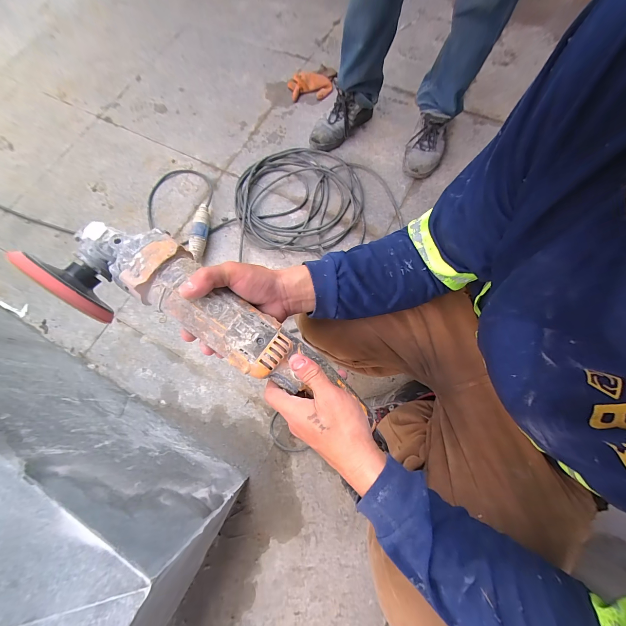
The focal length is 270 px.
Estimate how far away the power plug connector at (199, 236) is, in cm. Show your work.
Edge pixels: (205, 202), (195, 261)
Actual span ≈ 18.5 cm
Apparent span = sqrt((205 - 195)^2 + (261 - 202)^2) = 60 px
Depth = focal length * actual span / apparent span = 270 * 18.5 / 60 = 83.2 cm
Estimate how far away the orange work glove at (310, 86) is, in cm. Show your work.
Edge pixels: (287, 87), (333, 87)
Actual span ≈ 17.1 cm
Apparent span = 333 - 287 = 46 px
Depth = focal length * actual span / apparent span = 270 * 17.1 / 46 = 100.4 cm
